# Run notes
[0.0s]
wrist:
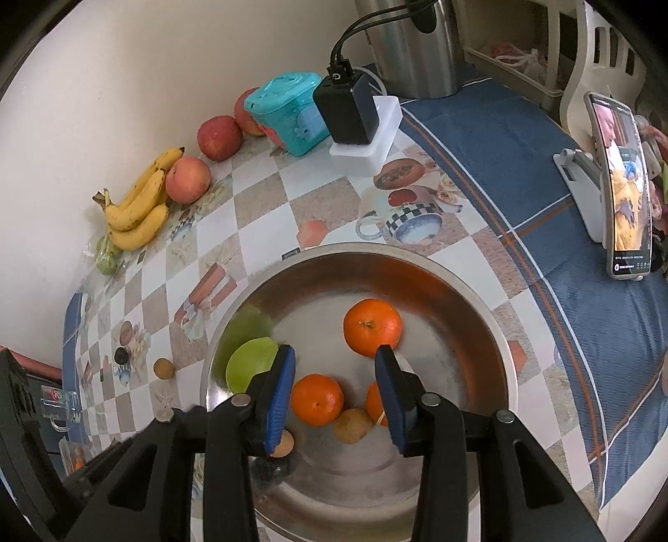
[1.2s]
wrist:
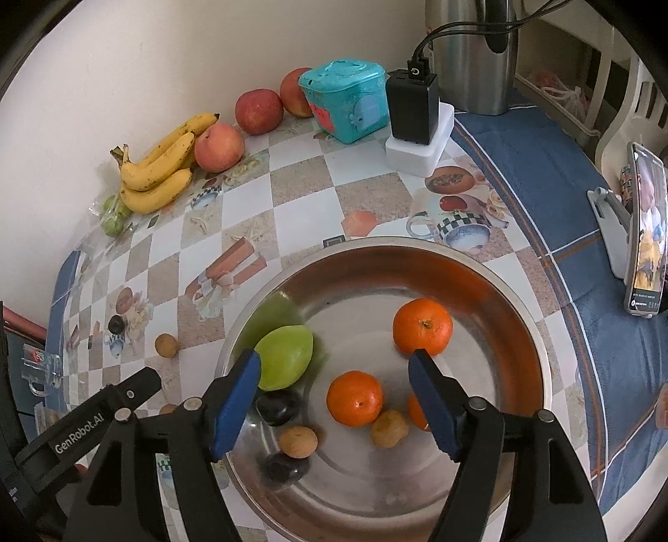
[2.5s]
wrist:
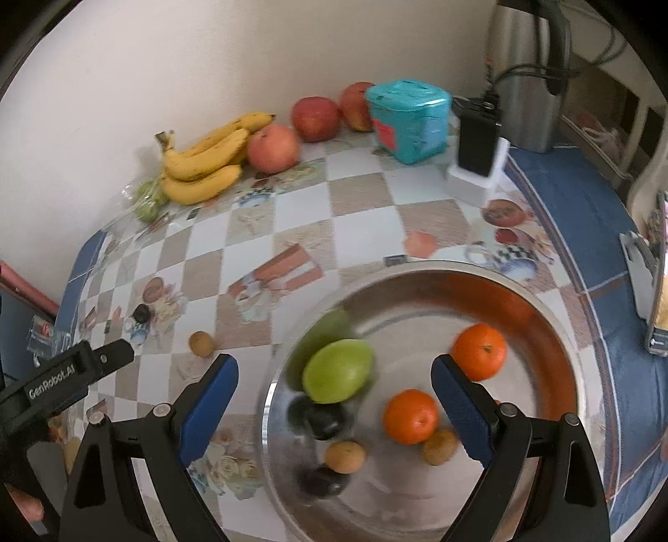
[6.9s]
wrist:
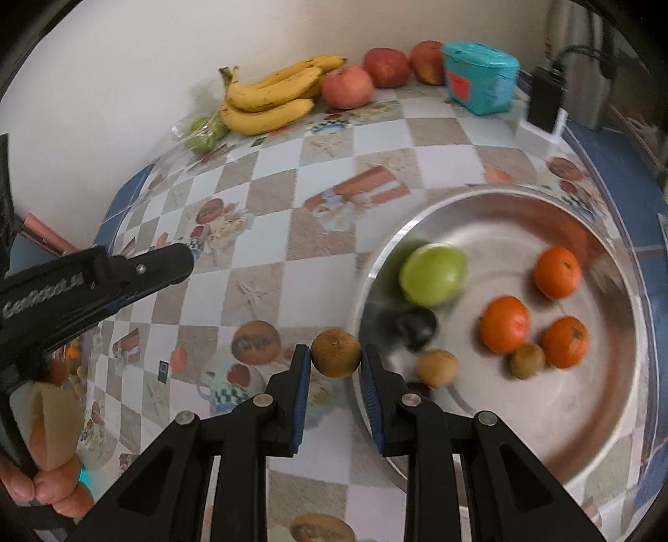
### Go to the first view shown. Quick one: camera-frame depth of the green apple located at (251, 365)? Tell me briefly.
Somewhere near 18.0 cm.

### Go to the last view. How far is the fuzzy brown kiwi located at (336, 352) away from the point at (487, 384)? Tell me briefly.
Somewhere around 11.4 cm.

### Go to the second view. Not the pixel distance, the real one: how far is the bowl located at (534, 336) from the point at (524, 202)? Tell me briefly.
About 14.5 cm.

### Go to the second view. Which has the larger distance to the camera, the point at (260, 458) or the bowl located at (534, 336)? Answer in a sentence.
The point at (260, 458) is the more distant one.

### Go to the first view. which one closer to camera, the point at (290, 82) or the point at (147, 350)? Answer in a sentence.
The point at (290, 82) is closer.

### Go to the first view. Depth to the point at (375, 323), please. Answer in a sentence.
Its depth is about 16.0 cm.

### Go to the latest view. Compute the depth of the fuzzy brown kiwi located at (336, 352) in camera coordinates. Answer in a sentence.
That's 12.2 cm.

